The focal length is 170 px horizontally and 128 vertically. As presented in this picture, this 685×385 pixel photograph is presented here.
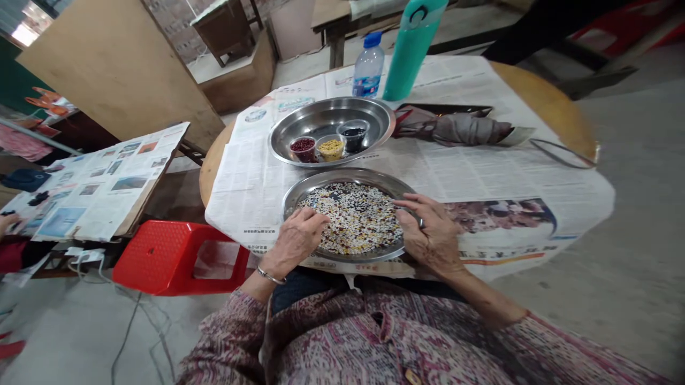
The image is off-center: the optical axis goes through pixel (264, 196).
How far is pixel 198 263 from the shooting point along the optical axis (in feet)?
3.412

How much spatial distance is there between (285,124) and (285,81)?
2.132m

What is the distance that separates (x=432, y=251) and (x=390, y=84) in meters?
0.518

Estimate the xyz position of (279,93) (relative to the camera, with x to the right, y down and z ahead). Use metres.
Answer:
(0.058, -0.544, 0.678)

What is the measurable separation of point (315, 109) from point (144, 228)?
0.812 m

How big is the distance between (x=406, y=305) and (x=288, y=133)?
542mm

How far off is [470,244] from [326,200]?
0.239 metres

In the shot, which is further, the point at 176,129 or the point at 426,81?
the point at 176,129

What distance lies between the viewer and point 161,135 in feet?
3.458

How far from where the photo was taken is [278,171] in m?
0.479

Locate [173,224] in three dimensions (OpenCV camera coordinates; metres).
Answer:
(-0.351, 0.142, 0.658)

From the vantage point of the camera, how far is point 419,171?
352mm

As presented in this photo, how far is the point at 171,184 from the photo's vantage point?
1573 millimetres

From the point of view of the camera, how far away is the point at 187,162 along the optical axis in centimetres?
181.1

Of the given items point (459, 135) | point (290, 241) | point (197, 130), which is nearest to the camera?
point (290, 241)

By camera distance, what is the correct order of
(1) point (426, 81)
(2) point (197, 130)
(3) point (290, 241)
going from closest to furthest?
1. (3) point (290, 241)
2. (1) point (426, 81)
3. (2) point (197, 130)

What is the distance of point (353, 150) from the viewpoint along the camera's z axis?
0.422m

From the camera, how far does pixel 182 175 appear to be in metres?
1.596

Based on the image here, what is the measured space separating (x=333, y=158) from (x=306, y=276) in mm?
353

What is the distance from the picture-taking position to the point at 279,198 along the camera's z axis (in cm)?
42.9

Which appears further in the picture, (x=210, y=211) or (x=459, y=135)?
(x=210, y=211)

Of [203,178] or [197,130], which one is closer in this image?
[203,178]

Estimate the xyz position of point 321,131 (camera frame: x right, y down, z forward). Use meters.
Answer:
(0.162, -0.249, 0.489)
